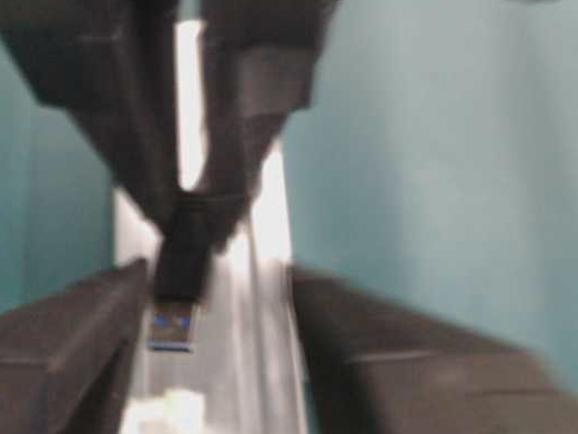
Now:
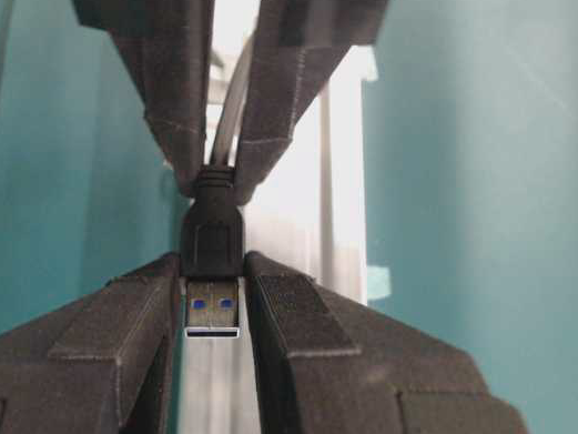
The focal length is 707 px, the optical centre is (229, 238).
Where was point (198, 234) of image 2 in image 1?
moved
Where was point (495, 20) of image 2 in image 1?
[475, 291]
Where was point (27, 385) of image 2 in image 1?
on the gripper
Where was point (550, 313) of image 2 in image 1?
out of view
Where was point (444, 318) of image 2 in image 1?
out of view
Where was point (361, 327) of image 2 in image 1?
on the gripper
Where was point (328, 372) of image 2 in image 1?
on the gripper
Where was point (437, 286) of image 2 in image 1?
out of view
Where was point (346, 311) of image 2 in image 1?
on the gripper
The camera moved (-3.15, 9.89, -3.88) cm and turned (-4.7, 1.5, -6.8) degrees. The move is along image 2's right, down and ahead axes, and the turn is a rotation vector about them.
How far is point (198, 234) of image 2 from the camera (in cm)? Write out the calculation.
Match in image 1: it moved, so can't triangulate
Estimated depth: about 16.3 cm
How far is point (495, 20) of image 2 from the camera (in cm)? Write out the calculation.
Match in image 1: (475, 291)
Lens distortion: small
Corrected for the turn = (475, 291) rotated by (4.7, -1.5, 6.8) degrees = (449, 260)
Disparity in y = 260 - 20 = 240 px
Pixels from centre = 260 - 238 = 22 px
Depth = (focal length * move down - pixels from centre * move ahead) / disparity = (707 * 9.89 - 22 * (-3.88)) / 240 = (6992.23 - (-85.36)) / 240 = 7077.59 / 240 = 29.5 cm
